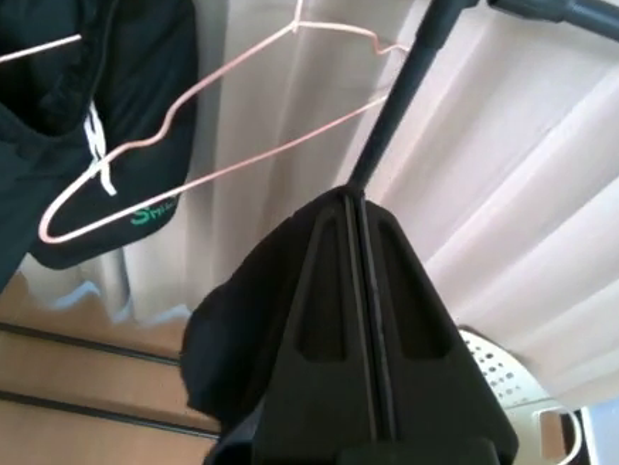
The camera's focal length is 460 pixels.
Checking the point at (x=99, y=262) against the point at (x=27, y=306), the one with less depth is the point at (x=99, y=262).
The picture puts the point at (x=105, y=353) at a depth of 49.6 in.
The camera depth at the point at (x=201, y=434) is 47.0 in.
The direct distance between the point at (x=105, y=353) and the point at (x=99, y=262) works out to 13.7 in.
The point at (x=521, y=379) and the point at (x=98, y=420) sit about 42.8 in from each other.
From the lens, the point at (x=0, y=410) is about 44.7 in away.
